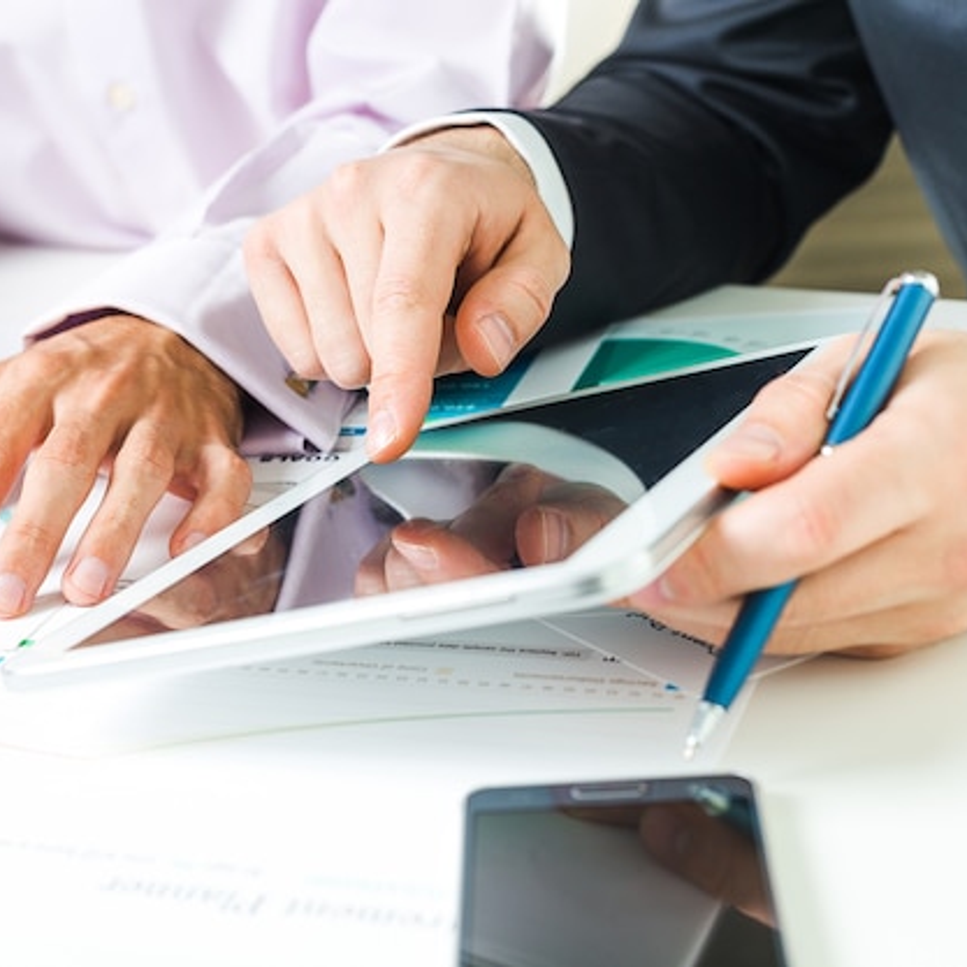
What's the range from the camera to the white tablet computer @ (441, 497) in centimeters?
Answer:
61.7 cm
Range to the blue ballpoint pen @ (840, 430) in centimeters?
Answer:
56.2 cm
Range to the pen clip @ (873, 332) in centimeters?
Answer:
57.2 cm
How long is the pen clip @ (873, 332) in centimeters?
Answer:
4.3 cm
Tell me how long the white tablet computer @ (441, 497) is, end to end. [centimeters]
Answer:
22.2 cm
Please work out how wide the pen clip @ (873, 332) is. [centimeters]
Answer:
0.4 cm
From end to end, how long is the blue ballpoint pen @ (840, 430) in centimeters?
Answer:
13.3 cm
